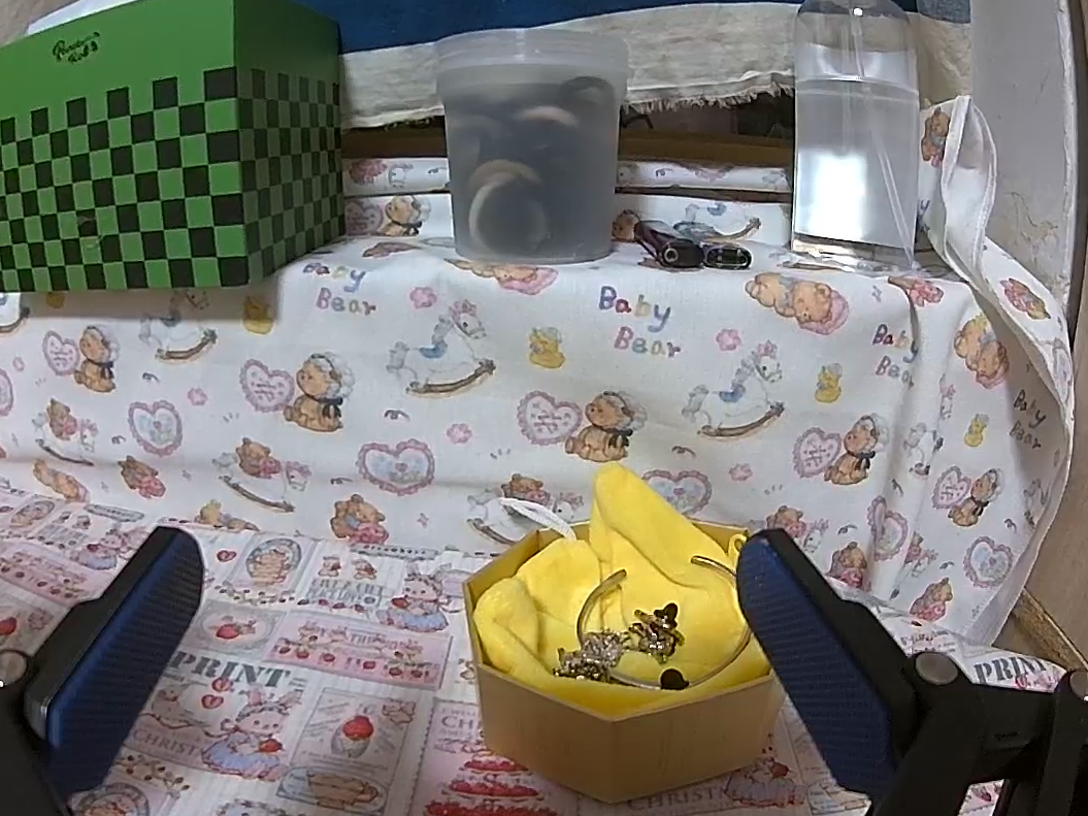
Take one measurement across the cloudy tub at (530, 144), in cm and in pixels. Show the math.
True span ≈ 7.8 cm
Edges: (447, 147), (618, 147)
Apparent span = 618 - 447 = 171 px
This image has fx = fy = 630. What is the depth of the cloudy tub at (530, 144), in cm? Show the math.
Depth = focal length · true span / apparent span = 630 · 7.8 / 171 = 28.7 cm
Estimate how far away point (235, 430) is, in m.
0.296
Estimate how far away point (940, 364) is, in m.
0.232
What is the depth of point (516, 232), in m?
0.278
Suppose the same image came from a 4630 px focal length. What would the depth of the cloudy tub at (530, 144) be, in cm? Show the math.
Depth = focal length · true span / apparent span = 4630 · 7.8 / 171 = 211.2 cm
